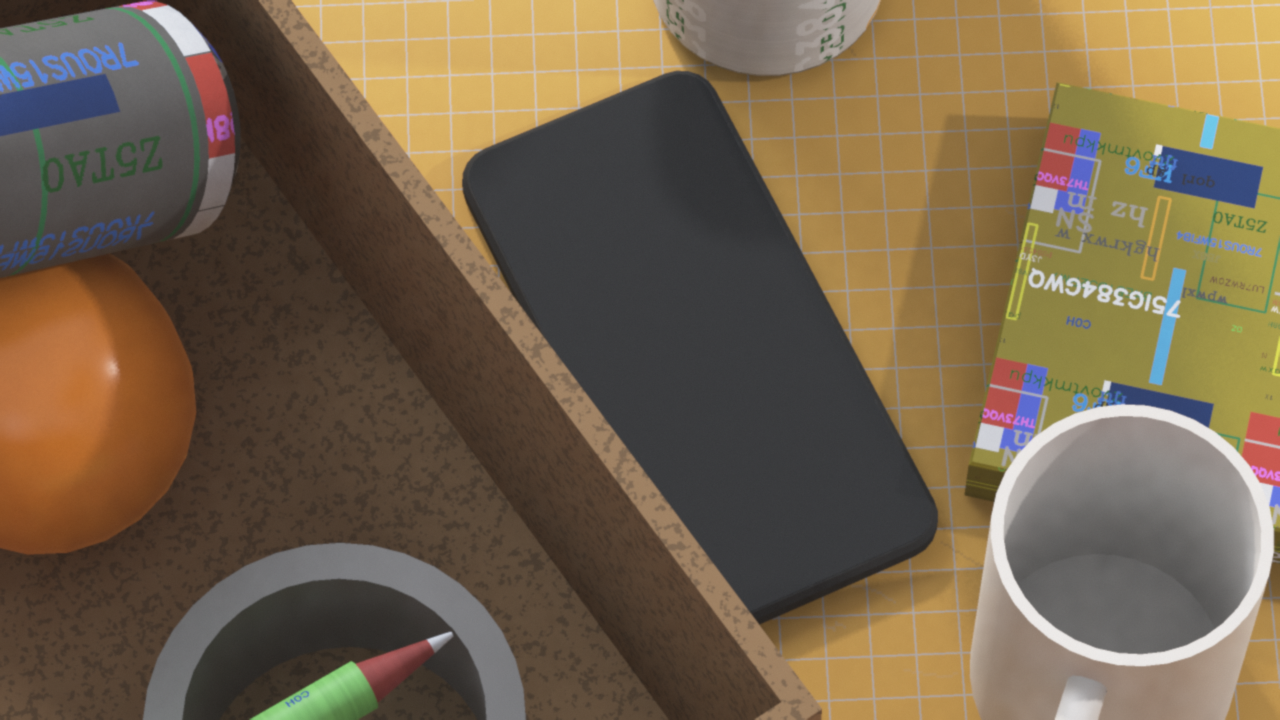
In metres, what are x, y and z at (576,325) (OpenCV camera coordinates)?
(-0.017, -0.009, 1.293)

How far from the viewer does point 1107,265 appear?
4.210 feet

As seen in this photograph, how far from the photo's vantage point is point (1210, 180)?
1.294 meters

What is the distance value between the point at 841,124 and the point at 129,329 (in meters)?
0.222

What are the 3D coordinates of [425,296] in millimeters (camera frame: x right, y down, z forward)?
(-55, -16, 1227)

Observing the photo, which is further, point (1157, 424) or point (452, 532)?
point (452, 532)

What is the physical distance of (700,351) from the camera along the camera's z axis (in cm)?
128.9

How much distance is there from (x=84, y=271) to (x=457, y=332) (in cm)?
9.6

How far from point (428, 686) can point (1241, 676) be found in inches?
8.36

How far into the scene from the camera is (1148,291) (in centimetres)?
128.0

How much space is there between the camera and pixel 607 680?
125.6 centimetres

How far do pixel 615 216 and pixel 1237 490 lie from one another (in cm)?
20.7

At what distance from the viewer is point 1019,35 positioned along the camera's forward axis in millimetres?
1338

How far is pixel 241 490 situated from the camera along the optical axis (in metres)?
1.279

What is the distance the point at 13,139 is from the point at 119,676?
0.535 ft

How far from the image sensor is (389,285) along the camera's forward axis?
125.9cm

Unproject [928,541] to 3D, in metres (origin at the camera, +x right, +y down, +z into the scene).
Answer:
(0.076, 0.048, 1.269)

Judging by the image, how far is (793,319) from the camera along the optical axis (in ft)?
4.242

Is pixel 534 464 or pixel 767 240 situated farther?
pixel 767 240

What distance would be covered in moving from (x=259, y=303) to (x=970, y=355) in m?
0.192
